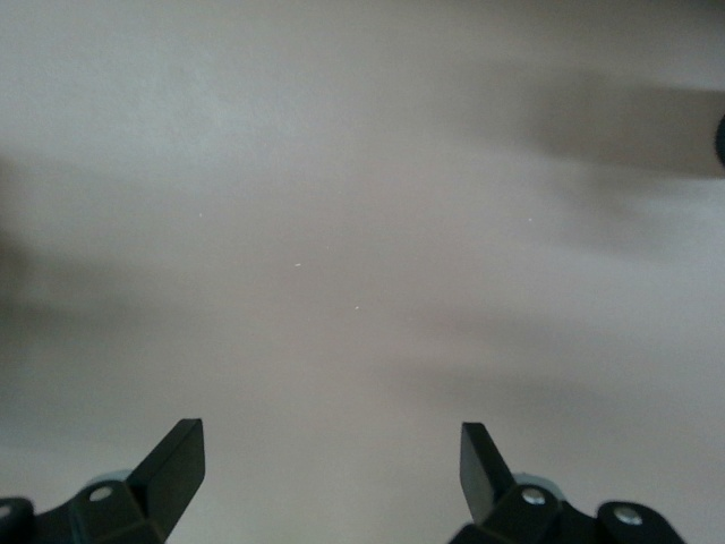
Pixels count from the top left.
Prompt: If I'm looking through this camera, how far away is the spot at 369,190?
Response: 52.1 centimeters

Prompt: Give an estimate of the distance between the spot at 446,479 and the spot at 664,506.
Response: 29.7 centimeters

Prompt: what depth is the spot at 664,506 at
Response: 58.7 centimeters

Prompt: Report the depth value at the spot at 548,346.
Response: 55.1 centimeters

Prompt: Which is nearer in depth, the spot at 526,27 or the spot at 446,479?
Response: The spot at 526,27

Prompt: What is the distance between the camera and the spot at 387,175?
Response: 51.7 centimeters

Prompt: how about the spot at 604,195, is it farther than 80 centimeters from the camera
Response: Nope

